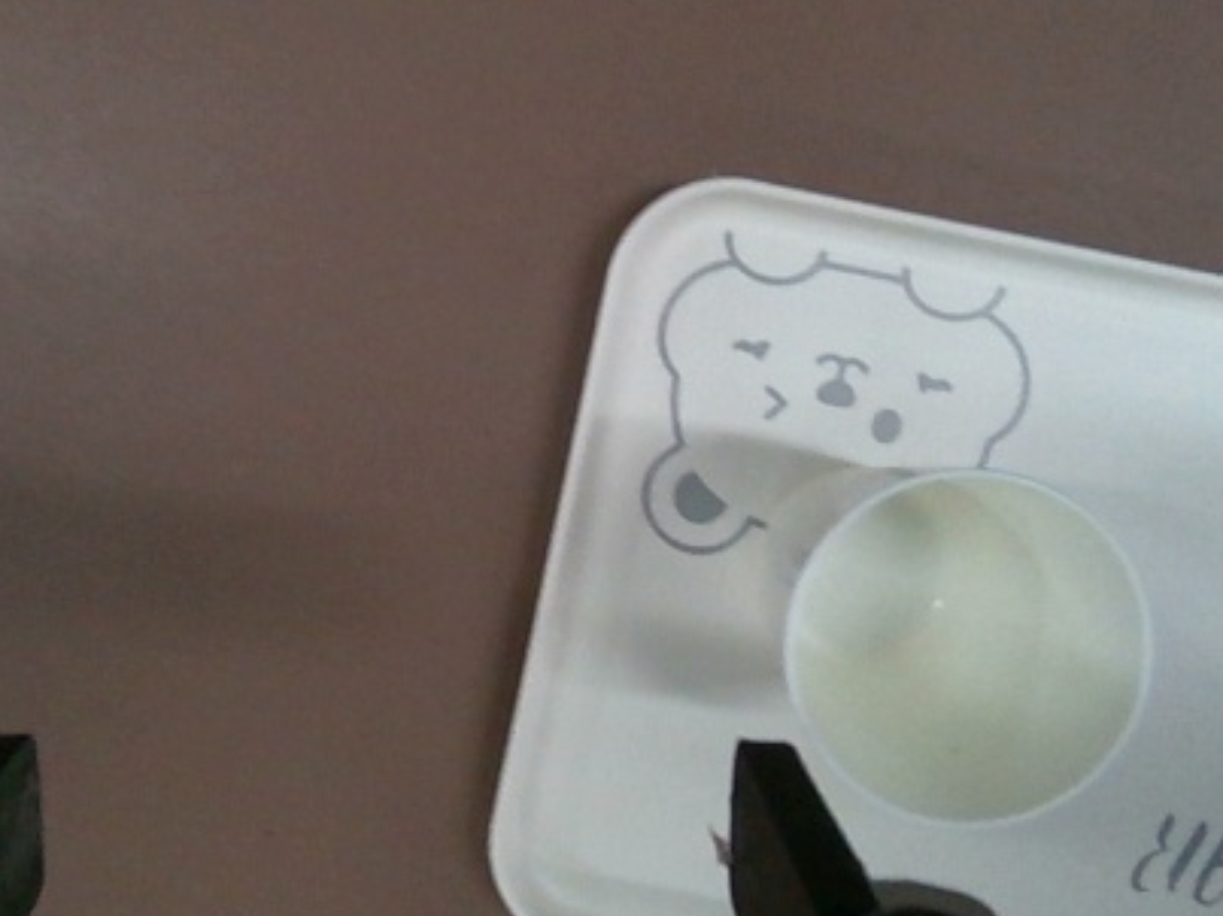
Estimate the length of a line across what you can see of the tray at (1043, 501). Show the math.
Actual span ≈ 18.2 cm
Endpoints: (965, 891), (1093, 252)
Span in the image = √((1093 - 965)² + (891 - 252)²) = 652 px
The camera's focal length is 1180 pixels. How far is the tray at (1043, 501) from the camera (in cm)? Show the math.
Distance = focal length · actual span / span in the image = 1180 · 18.2 / 652 = 32.9 cm
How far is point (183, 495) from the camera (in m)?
0.340
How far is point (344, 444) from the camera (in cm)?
33.7
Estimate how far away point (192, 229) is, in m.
0.338
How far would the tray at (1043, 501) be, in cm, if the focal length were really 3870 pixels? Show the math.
Distance = focal length · actual span / span in the image = 3870 · 18.2 / 652 = 108.0 cm
